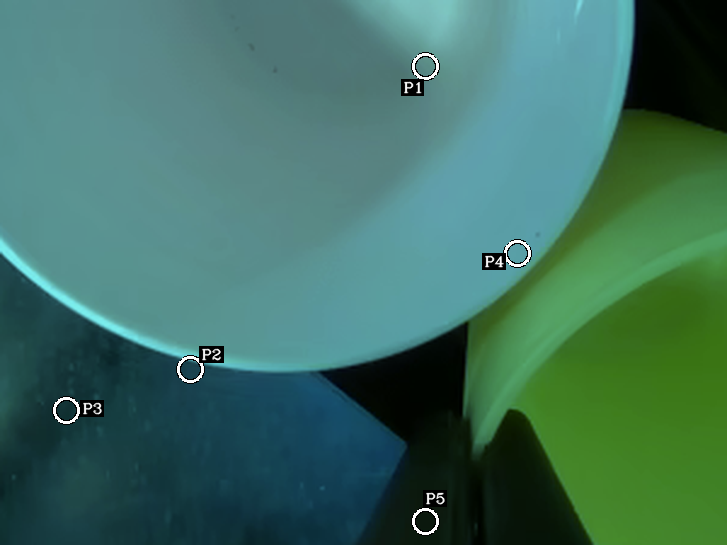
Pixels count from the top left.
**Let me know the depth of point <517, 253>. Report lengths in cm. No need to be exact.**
approx. 8 cm

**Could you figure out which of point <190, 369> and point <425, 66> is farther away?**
point <190, 369>

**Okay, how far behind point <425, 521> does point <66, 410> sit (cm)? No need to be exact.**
approx. 13 cm

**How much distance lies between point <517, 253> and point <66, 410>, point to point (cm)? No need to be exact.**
approx. 15 cm

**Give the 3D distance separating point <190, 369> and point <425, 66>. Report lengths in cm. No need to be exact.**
approx. 10 cm

